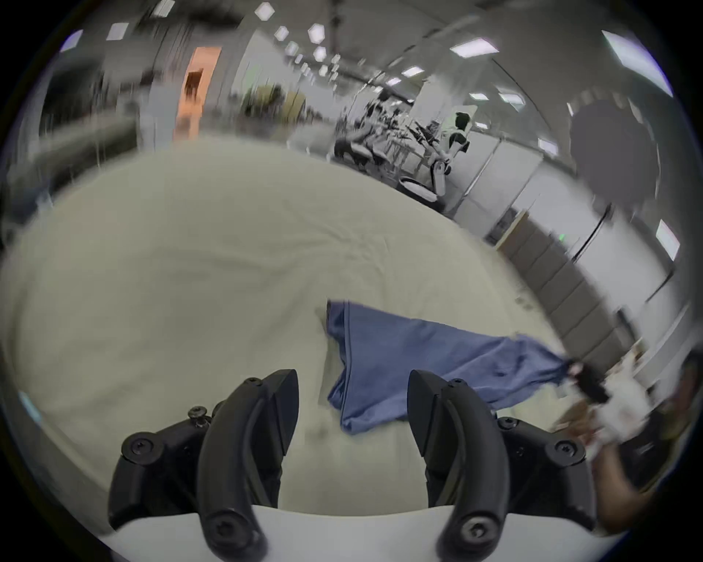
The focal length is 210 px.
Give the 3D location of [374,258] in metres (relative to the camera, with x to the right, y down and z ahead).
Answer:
(0.042, -0.044, 0.381)

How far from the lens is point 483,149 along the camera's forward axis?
273.6 centimetres

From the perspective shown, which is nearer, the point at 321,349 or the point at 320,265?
the point at 321,349

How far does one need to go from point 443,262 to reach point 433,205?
7.650 feet

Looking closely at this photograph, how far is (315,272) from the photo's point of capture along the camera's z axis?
287 mm

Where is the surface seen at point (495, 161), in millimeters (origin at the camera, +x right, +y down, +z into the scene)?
(2344, -1977, 2481)

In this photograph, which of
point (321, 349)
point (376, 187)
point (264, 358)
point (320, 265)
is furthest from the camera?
point (376, 187)

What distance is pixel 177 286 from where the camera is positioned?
0.571 feet

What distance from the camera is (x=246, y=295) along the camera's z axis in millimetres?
211

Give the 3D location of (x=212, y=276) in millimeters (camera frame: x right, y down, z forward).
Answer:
(-160, -7, 205)

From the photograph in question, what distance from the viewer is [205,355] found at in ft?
0.49

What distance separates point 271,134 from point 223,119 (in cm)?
157.3

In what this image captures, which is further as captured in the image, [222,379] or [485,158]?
[485,158]

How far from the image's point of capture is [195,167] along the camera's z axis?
14.00 inches

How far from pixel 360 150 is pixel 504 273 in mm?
3348

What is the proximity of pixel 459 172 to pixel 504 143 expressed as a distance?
43.59 inches

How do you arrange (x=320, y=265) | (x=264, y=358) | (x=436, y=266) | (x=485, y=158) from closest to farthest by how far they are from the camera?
(x=264, y=358) < (x=320, y=265) < (x=436, y=266) < (x=485, y=158)

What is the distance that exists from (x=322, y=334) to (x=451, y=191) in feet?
13.70

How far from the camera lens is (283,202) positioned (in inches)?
15.26

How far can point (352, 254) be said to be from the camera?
1.181 feet

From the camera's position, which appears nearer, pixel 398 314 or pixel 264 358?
pixel 264 358

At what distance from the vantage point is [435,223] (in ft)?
2.70

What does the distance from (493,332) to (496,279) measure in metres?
0.43
